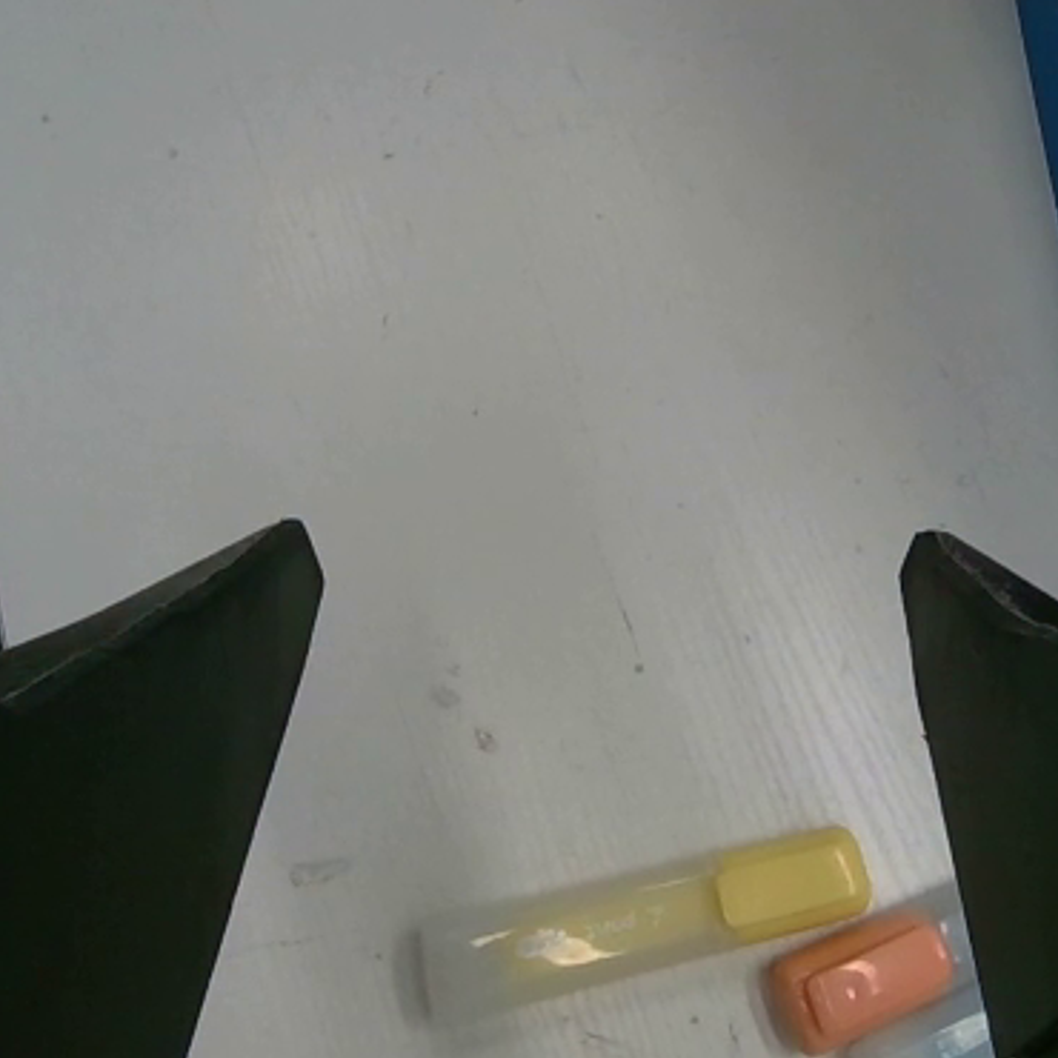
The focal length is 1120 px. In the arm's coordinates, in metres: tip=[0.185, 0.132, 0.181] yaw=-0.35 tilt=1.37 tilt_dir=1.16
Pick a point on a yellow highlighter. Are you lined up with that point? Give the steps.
Yellow highlighter: at (513, 953)
Spot straight below the gripper: (450, 774)
Offset right in the image ≈ 0.019 m
Offset up in the image ≈ -0.043 m
Image right, in the arm's axes = (cos(yaw), sin(yaw)) = (cos(-0.35), sin(-0.35)) = (0.939, -0.343)
Image up, in the arm's axes = (-sin(yaw), cos(yaw)) = (0.343, 0.939)
Move = offset right · image right + offset up · image up = 0.019 · (0.939, -0.343) + (-0.043) · (0.343, 0.939) = (0.003, -0.047) m
New position = tip + move = (0.185, 0.132) + (0.003, -0.047) = (0.188, 0.085) m
Distance to move = √(0.003² + (-0.047)²) = 0.047 m
Lined up (within 0.02 m)? 0.047 ≥ 0.02, so no
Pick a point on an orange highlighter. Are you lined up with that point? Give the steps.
Orange highlighter: at (887, 967)
Spot straight below the gripper: (450, 774)
Offset right in the image ≈ 0.113 m
Offset up in the image ≈ -0.045 m
Image right, in the arm's axes = (cos(yaw), sin(yaw)) = (cos(-0.35), sin(-0.35)) = (0.939, -0.343)
Image up, in the arm's axes = (-sin(yaw), cos(yaw)) = (0.343, 0.939)
Move = offset right · image right + offset up · image up = 0.113 · (0.939, -0.343) + (-0.045) · (0.343, 0.939) = (0.091, -0.081) m
New position = tip + move = (0.185, 0.132) + (0.091, -0.081) = (0.276, 0.051) m
Distance to move = √(0.091² + (-0.081)²) = 0.122 m
Lined up (within 0.02 m)? 0.122 ≥ 0.02, so no
